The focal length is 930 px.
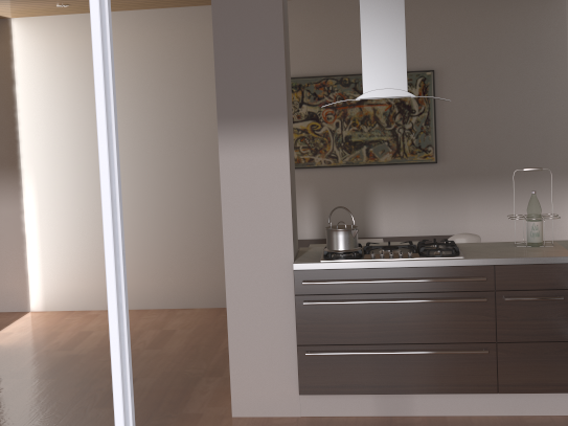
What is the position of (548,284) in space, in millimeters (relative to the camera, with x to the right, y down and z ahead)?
(1431, 383, 5126)

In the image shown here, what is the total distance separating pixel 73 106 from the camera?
27.2 ft

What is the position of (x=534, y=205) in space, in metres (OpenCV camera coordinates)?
(1.44, -0.04, 5.43)

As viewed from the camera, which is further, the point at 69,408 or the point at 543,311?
the point at 69,408

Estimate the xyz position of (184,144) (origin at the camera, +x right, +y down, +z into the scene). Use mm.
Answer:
(-889, -608, 8242)

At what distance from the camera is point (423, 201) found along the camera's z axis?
8138mm

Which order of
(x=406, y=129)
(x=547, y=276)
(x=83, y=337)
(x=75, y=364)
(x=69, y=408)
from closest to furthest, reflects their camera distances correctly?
1. (x=547, y=276)
2. (x=69, y=408)
3. (x=75, y=364)
4. (x=83, y=337)
5. (x=406, y=129)

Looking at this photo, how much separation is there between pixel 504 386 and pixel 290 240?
4.67 feet

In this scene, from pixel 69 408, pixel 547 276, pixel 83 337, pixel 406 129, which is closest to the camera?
pixel 547 276

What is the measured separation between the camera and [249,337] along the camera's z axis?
538 centimetres

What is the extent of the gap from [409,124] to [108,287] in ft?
21.0

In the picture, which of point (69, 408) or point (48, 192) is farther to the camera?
point (48, 192)

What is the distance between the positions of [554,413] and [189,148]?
4.13 metres

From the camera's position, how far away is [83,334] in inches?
299

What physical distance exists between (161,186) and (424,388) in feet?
12.4

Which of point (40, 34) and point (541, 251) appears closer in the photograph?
point (541, 251)

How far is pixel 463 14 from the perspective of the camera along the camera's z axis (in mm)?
7920

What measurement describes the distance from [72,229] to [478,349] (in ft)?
14.6

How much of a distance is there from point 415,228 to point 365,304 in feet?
10.0

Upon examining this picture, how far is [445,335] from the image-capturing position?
5206 millimetres

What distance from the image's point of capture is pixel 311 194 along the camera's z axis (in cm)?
821

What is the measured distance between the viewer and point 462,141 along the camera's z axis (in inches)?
317

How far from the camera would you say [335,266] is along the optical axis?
5.21 meters
